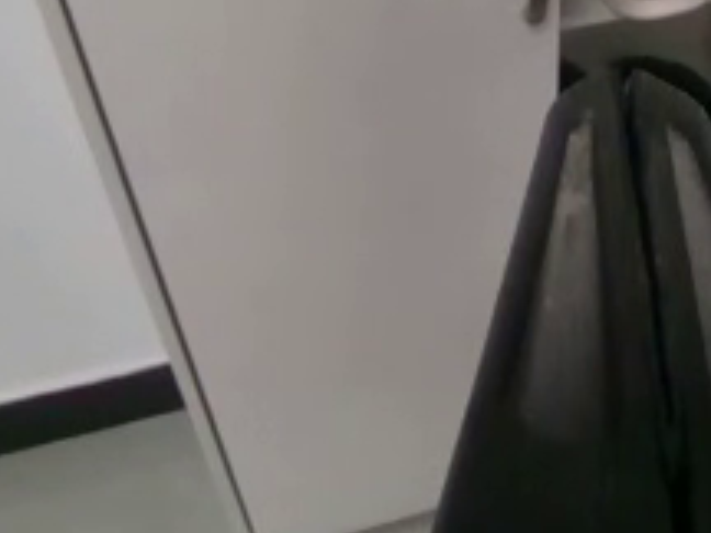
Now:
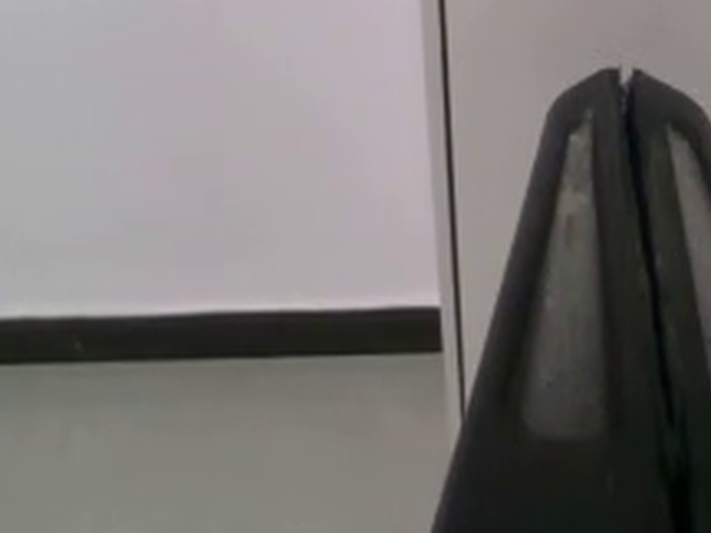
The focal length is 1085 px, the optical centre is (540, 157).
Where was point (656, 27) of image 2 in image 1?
[314, 41]
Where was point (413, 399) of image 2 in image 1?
[195, 456]
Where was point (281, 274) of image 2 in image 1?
[23, 358]
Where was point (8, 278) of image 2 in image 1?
out of view
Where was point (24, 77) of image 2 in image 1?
out of view
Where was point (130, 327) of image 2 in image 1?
out of view
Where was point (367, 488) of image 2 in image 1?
out of view
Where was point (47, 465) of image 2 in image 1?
out of view
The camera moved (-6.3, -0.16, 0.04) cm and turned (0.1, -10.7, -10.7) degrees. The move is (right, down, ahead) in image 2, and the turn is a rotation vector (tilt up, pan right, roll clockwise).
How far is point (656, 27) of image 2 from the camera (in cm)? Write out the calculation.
Same point in image 1: (314, 41)
Lens distortion: small
Without the rotation = (314, 41) rotated by (-0.1, 10.7, 10.7) degrees = (543, 25)
Shift in x = 543 − 656 = -113 px
Pixels from centre = 543 − 540 = 3 px
Depth = (focal length × move right − pixels from centre × move ahead) / shift = (1085 × (-6.3) − 3 × 0.04) / (-113) = (-6835.5 − 0.12) / (-113) = -6835.62 / (-113) = 60.5 cm
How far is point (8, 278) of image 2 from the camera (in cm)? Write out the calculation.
Same point in image 1: out of view, so can't triangulate
Depth ≈ 116.3 cm
